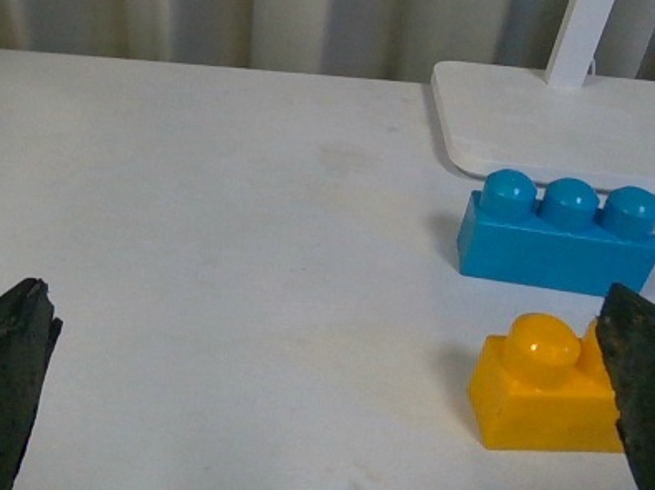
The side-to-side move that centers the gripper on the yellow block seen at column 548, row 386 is 10.6 cm to the right.
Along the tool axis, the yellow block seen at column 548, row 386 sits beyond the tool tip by 10.7 cm.
